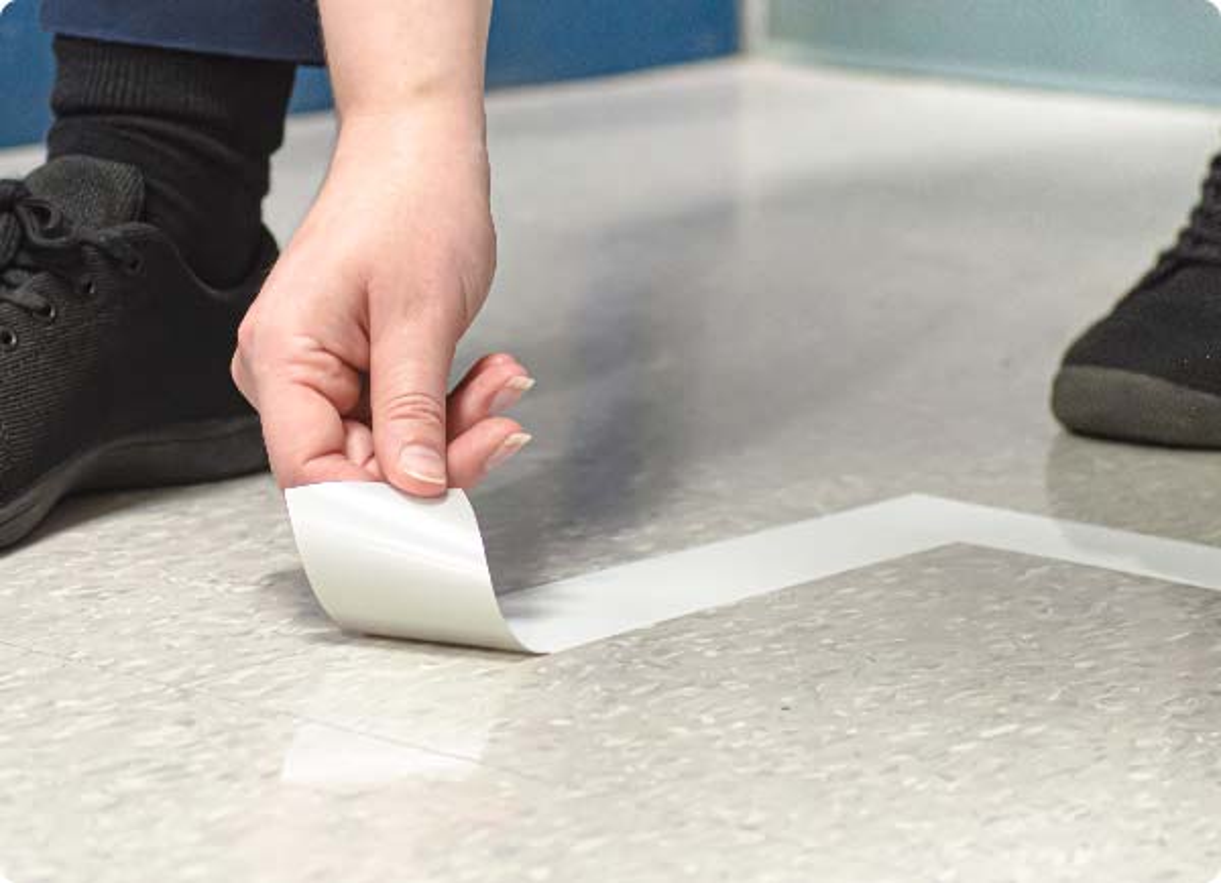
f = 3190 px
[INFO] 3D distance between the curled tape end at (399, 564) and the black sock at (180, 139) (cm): 31
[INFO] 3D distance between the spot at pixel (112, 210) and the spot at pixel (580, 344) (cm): 35
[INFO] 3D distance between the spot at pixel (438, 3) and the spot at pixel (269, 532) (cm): 22
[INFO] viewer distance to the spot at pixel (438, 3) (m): 0.98
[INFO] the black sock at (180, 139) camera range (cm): 119
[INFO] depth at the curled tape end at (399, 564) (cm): 94
